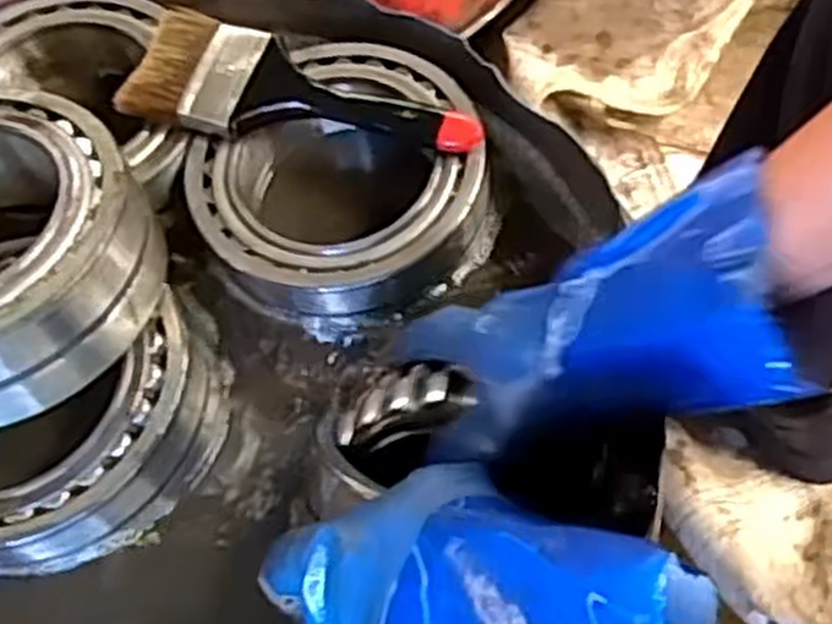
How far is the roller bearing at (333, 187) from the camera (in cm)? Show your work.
Edge pixels: (181, 189), (490, 189)
True size across the line of sight ≈ 17.7 cm
Size in the image = 490 − 181 = 309 px
Focal length ≈ 970 px
Distance = focal length × true size / size in the image = 970 × 17.7 / 309 = 55.6 cm
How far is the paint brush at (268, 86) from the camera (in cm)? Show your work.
Edge pixels: (141, 57), (480, 148)
True size across the line of sight ≈ 19.8 cm
Size in the image = √((480 − 141)² + (148 − 57)²) = 351 px
Distance = focal length × true size / size in the image = 970 × 19.8 / 351 = 54.7 cm
